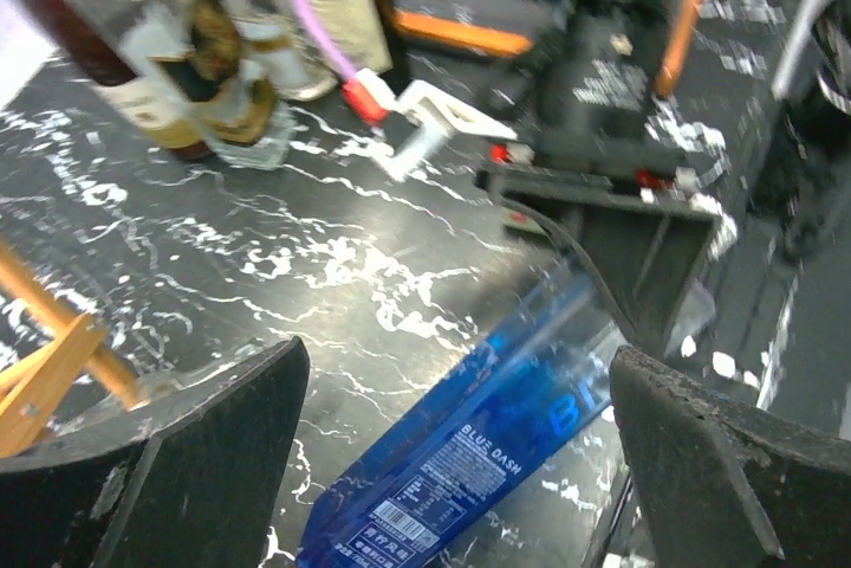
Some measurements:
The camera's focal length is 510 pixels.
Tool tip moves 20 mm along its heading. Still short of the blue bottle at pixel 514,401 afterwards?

Yes.

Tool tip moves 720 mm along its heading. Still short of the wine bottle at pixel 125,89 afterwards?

No.

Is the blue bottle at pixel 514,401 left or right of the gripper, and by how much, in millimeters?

29 mm right.

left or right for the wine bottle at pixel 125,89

Left.

